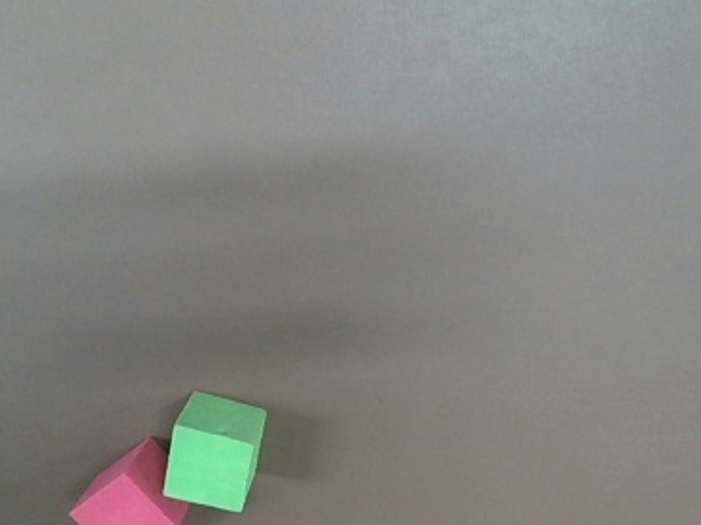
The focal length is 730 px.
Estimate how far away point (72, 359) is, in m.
0.567
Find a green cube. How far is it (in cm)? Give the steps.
Location: (218, 433)
Edges: (201, 502), (226, 399)
Size in pixels = √((226 - 201)² + (502 - 399)²) = 106 px
Physical size ≈ 7.9 cm
Depth = focal length · physical size / size in pixels = 730 · 7.9 / 106 = 54.4 cm
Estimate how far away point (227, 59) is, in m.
0.493
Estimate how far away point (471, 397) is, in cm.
57.0
